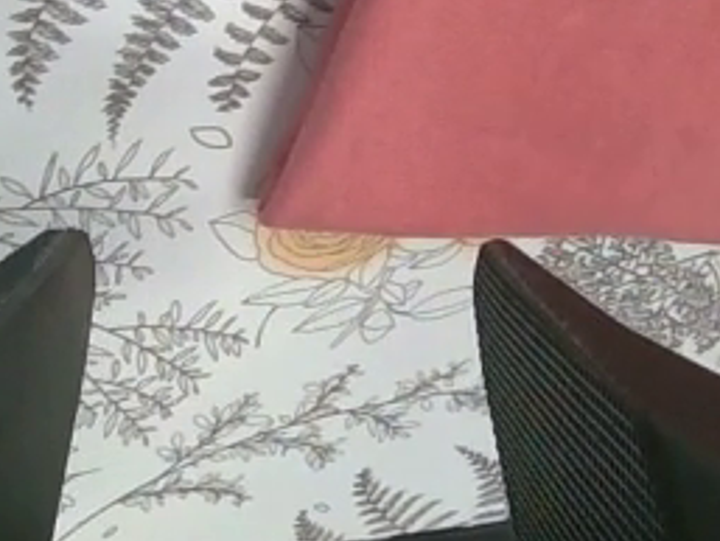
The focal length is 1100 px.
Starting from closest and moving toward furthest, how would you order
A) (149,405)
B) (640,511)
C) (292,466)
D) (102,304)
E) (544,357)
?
(640,511) → (544,357) → (102,304) → (149,405) → (292,466)

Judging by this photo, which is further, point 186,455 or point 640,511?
point 186,455

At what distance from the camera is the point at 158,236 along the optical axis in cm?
22.5

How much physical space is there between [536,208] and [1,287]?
152mm

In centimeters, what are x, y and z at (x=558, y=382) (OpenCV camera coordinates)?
(1.8, 1.0, 10.6)

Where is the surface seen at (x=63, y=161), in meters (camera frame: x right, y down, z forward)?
(-0.056, -0.021, 0.205)

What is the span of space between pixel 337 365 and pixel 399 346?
16 mm

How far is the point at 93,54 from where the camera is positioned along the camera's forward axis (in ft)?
0.635

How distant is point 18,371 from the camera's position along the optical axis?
11.3cm

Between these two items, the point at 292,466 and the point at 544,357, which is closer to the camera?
the point at 544,357

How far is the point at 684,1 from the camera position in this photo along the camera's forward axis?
0.227m

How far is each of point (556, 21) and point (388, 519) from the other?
16.1cm

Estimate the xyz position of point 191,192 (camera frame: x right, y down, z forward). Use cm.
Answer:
(-3.4, -1.6, 22.2)

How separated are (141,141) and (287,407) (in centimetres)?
9.0

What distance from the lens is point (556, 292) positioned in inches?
4.89

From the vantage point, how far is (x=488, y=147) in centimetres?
23.0

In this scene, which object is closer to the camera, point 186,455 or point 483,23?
point 483,23

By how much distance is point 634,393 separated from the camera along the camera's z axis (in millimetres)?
94

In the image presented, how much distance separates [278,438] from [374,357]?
31mm

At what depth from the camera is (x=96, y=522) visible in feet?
0.890

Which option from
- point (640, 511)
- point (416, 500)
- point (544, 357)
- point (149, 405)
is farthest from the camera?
point (416, 500)

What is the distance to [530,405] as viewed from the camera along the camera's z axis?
119mm

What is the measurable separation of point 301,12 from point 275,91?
17 mm
